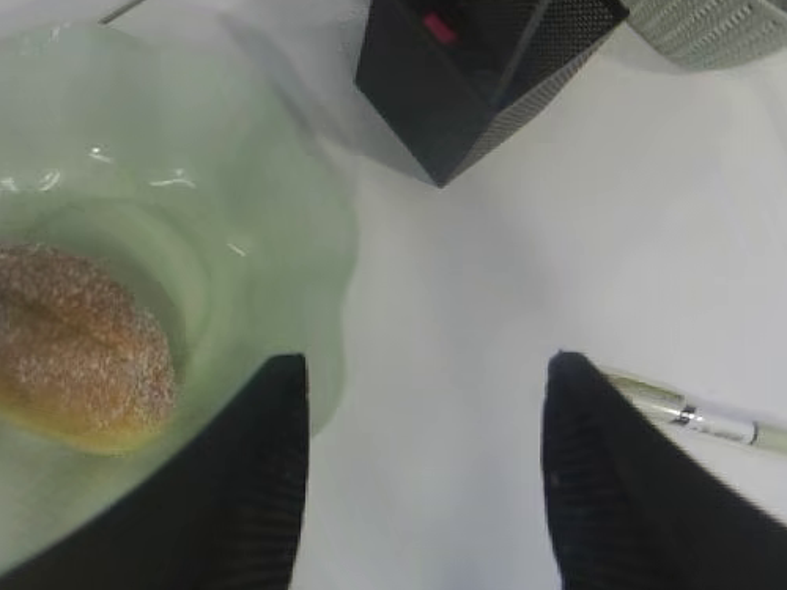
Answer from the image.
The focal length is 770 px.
Say how far the tool tip is from the pen near <661, 405>. Measure in millimetres. Format: JSON
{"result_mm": 291}

